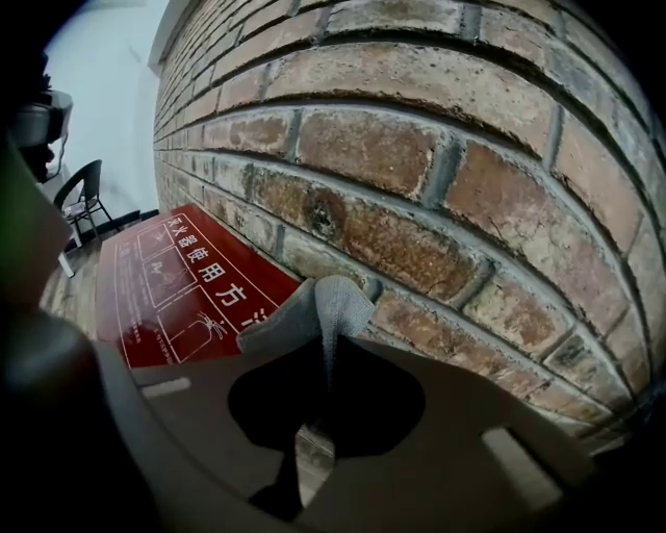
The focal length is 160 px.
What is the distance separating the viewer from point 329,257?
5.76 inches

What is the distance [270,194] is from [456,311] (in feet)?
0.677

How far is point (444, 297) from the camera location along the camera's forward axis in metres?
0.103

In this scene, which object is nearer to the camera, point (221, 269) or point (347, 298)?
point (347, 298)

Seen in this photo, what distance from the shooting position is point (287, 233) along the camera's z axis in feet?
0.537

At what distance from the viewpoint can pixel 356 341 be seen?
0.084m

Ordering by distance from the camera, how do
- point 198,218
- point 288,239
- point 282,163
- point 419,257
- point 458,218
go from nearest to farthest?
point 458,218
point 419,257
point 282,163
point 288,239
point 198,218

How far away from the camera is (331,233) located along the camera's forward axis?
5.29 inches

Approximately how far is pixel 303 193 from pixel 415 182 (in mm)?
93

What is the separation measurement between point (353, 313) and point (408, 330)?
0.068 metres

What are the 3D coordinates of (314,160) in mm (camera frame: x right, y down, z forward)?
(-15, -82, 115)

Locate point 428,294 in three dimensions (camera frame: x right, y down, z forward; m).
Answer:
(0.074, 0.025, 0.109)

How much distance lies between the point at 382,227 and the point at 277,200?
0.111 meters

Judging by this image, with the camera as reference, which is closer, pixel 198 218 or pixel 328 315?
pixel 328 315

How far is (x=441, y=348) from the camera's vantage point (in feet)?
0.387

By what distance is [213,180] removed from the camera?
211mm

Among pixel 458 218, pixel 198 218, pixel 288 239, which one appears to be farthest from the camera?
pixel 198 218

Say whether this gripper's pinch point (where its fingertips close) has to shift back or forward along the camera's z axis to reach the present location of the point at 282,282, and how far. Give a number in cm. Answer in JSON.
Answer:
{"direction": "forward", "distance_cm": 4.1}

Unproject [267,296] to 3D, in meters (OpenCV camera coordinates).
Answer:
(-0.058, 0.031, 0.131)

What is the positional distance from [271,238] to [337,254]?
0.093 metres

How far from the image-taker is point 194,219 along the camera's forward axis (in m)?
0.195

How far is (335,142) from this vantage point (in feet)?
0.329

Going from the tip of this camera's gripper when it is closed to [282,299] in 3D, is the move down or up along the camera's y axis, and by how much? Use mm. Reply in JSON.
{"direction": "up", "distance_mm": 20}

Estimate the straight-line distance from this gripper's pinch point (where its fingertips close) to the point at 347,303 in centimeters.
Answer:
3.0

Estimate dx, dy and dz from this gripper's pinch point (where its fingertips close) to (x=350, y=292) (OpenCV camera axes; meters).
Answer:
(0.019, -0.031, 0.003)

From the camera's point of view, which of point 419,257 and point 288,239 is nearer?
point 419,257

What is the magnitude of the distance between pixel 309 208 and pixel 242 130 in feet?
0.459
